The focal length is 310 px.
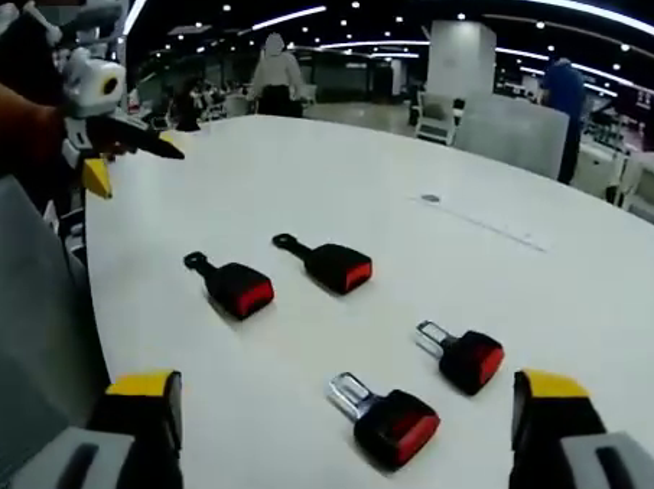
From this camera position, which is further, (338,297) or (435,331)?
(338,297)

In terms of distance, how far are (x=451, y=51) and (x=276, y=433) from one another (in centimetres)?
587.5

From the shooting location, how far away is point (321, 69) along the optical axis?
5424mm

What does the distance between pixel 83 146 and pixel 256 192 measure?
0.376m

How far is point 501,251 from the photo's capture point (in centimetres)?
42.5

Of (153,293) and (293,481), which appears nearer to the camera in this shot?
(293,481)

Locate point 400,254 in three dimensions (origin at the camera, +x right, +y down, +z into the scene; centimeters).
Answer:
(10.0, 1.4, 40.8)

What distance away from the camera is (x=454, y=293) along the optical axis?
0.335m

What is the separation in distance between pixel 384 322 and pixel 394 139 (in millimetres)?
1000

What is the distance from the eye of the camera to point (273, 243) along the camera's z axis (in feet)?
1.374

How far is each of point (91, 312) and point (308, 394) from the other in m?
0.286

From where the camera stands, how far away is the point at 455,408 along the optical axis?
0.206m

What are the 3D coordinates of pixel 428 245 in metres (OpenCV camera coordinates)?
(0.148, 0.002, 0.431)

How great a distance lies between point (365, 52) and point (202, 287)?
650.7 cm

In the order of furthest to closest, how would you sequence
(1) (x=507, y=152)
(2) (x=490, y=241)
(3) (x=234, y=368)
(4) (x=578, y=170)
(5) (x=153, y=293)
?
1. (4) (x=578, y=170)
2. (1) (x=507, y=152)
3. (2) (x=490, y=241)
4. (5) (x=153, y=293)
5. (3) (x=234, y=368)

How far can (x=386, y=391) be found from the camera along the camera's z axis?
0.225 m

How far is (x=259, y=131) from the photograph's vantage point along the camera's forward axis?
1.255 meters

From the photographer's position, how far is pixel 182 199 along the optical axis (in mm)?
564

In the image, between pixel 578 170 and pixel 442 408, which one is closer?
pixel 442 408

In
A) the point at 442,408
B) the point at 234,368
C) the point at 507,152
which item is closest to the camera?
the point at 442,408

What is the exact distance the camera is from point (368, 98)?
5.597 meters

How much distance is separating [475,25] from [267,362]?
5827 millimetres

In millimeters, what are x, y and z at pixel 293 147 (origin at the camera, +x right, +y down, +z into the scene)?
(-108, -312, 946)
